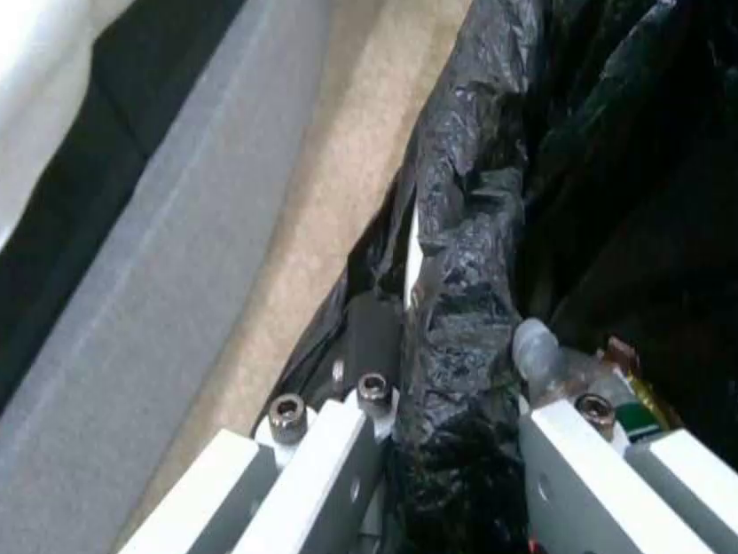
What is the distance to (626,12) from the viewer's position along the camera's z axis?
0.513 feet

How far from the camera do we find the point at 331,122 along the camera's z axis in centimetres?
68.4

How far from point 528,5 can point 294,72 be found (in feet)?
1.725

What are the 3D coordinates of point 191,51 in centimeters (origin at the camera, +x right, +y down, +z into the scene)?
(-18.4, -17.4, 44.7)

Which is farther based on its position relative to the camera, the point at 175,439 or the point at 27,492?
the point at 175,439

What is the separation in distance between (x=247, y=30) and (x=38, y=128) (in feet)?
0.943

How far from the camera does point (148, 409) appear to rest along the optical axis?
44.8 cm

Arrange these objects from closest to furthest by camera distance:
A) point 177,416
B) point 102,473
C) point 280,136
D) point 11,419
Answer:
point 11,419 < point 102,473 < point 177,416 < point 280,136

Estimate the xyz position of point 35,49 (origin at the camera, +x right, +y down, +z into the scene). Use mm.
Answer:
(-190, -97, 247)

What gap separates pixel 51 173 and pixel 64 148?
0.059ft

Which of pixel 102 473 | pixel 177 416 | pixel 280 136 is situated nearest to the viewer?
pixel 102 473

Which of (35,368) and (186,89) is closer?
(35,368)

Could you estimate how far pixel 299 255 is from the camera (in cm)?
58.2

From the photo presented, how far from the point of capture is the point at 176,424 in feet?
1.624

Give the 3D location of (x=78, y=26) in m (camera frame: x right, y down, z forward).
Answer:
(-0.186, -0.120, 0.277)

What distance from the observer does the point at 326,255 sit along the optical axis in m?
0.574

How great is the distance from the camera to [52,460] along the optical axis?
360mm

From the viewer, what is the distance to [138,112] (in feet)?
1.315

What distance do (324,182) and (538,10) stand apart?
509mm

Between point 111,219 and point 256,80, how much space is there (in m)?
0.217

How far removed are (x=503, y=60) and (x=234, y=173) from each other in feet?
1.388

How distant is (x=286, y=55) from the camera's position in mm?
594

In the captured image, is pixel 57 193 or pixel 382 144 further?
pixel 382 144
